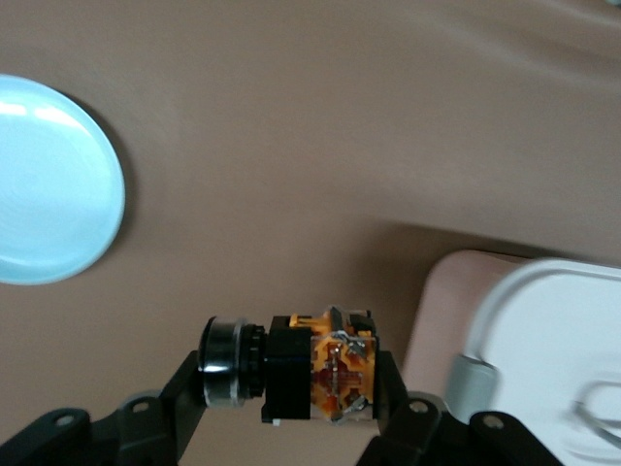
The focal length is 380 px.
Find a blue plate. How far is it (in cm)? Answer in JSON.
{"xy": [61, 175], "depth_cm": 34.5}
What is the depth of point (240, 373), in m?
0.132
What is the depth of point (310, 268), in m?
0.407
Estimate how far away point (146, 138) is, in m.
0.357
